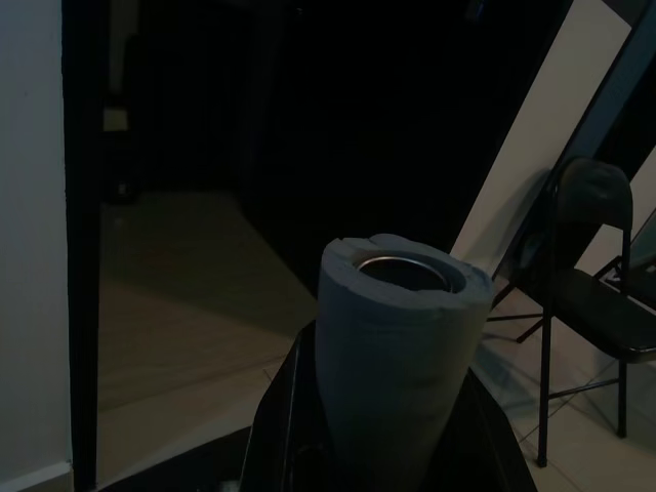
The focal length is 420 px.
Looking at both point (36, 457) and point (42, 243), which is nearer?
point (42, 243)

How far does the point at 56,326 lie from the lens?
48.8cm

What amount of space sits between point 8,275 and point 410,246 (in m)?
0.492

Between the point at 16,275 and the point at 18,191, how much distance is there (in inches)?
3.90

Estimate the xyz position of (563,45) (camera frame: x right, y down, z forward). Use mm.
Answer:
(463, -384, 800)

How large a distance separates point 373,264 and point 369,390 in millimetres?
22

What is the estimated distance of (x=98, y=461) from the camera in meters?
0.715

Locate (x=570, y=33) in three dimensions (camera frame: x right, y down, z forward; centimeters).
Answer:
(47.2, -40.4, 79.2)

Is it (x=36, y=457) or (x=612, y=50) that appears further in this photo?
(x=612, y=50)

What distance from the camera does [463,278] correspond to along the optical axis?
70mm

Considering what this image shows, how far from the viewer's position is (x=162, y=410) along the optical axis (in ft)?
2.704

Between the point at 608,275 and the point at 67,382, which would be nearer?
the point at 67,382

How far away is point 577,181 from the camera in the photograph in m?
1.005

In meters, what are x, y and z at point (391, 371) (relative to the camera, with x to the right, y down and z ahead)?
(0.009, 0.019, 0.060)

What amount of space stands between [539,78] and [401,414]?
0.921m

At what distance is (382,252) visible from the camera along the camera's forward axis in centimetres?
7.6

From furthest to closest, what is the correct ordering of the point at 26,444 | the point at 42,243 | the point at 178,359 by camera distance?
the point at 178,359, the point at 26,444, the point at 42,243

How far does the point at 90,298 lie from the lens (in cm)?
48.9

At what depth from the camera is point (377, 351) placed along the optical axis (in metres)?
0.059

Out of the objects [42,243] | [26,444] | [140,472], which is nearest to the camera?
[42,243]

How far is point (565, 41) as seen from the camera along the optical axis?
0.797 meters

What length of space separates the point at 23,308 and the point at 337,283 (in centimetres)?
52.1

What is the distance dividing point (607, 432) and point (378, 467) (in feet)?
4.603
